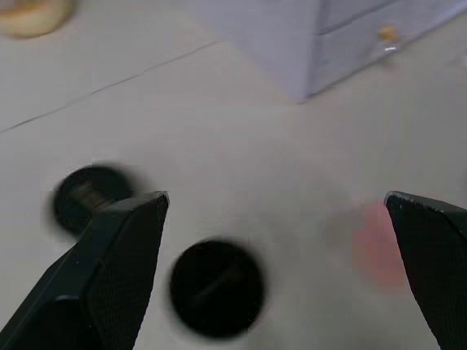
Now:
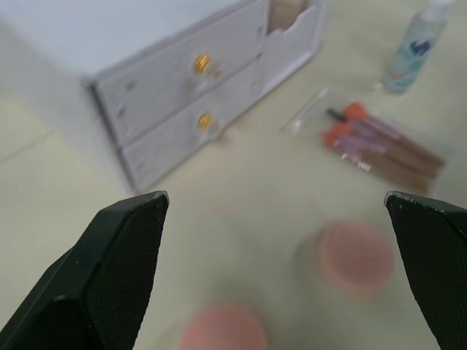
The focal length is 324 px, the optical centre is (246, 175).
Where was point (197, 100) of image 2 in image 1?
[391, 4]
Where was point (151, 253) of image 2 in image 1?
on the gripper
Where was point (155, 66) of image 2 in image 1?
out of view
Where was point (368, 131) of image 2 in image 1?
out of view
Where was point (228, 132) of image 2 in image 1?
[393, 58]
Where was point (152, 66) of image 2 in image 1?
out of view
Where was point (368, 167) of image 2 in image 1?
out of view
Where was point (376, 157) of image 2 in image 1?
out of view
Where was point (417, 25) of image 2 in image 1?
out of view
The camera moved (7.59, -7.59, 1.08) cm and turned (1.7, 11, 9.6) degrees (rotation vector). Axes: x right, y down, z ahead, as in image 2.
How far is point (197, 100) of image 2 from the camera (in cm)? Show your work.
Same point in image 1: (391, 4)
Lens distortion: small
With the camera's turn undone = (391, 4) rotated by (-1.7, -11, -9.6) degrees = (293, 10)
Shift in x = 293 - 197 = 96 px
Pixels from centre = 293 - 246 = 47 px
Depth = (focal length · move right - pixels from centre · move ahead) / shift = (324 · 7.59 - 47 · 1.08) / 96 = (2459.16 - 50.76) / 96 = 2408.4 / 96 = 25.1 cm
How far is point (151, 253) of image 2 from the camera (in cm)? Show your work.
Same point in image 1: it moves with the camera, so can't triangulate
Depth by eye ≈ 8.4 cm
